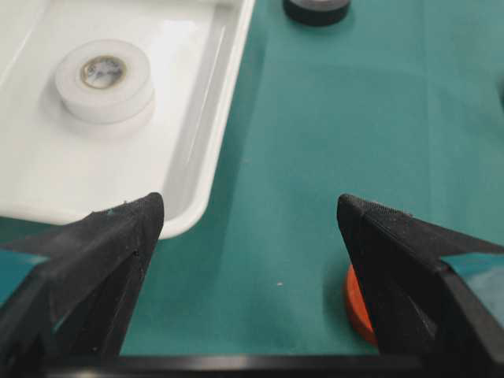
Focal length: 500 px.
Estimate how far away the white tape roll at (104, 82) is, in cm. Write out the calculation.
Physical span ≈ 7.4 cm
Opposite edges: (58, 88), (150, 74)
Span in pixels = √((150 − 58)² + (88 − 74)²) = 93 px
Distance from the camera = focal length × physical span / span in pixels = 500 × 7.4 / 93 = 39.8 cm
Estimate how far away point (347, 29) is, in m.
0.474
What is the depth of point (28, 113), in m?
0.409
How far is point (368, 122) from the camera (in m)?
0.416
